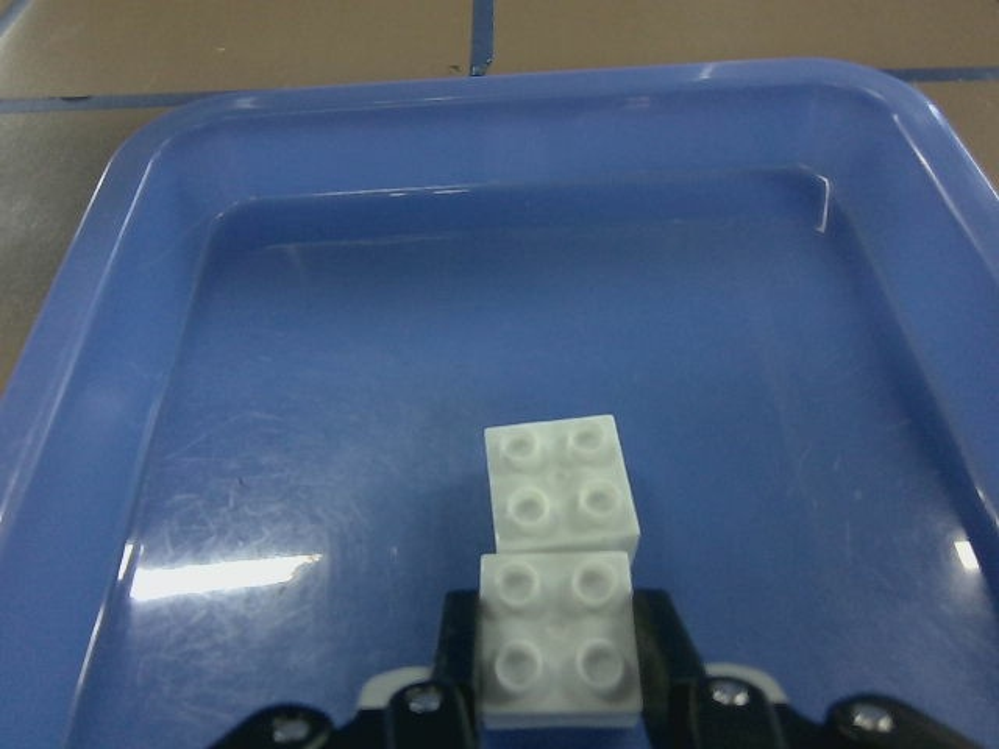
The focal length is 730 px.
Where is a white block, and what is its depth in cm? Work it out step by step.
Location: (559, 490)
Edges: (492, 498), (627, 484)
Apparent size = sqrt((627 - 492)^2 + (498 - 484)^2) = 136 px
Real size: about 3.1 cm
Depth = focal length * real size / apparent size = 730 * 3.1 / 136 = 16.6 cm
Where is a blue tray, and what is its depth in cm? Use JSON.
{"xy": [737, 258], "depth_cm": 23.4}
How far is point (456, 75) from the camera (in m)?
0.309
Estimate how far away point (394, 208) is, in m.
0.256
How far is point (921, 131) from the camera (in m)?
0.220
